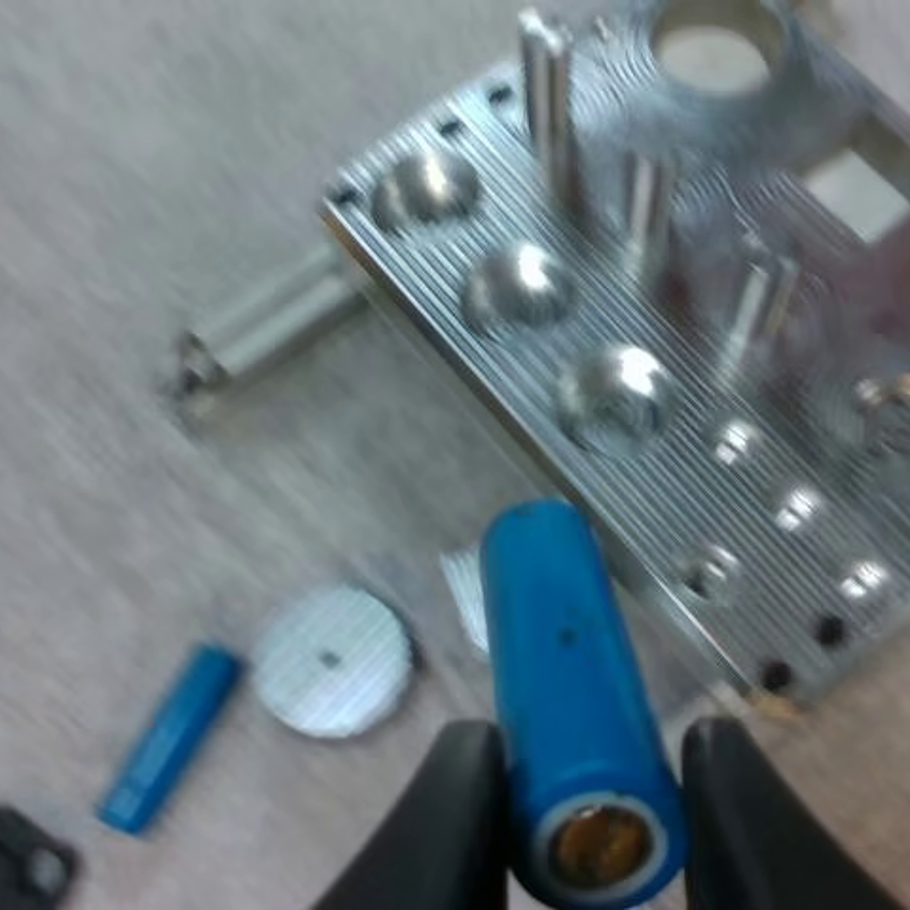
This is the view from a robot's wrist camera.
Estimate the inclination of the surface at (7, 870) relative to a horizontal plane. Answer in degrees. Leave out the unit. 8
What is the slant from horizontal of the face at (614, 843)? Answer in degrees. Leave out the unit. 41
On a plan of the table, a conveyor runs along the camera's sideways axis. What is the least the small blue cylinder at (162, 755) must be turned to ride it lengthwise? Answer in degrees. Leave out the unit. 62
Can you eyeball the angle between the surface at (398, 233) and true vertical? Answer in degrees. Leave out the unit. 83
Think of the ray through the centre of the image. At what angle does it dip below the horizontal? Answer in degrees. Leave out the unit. 68
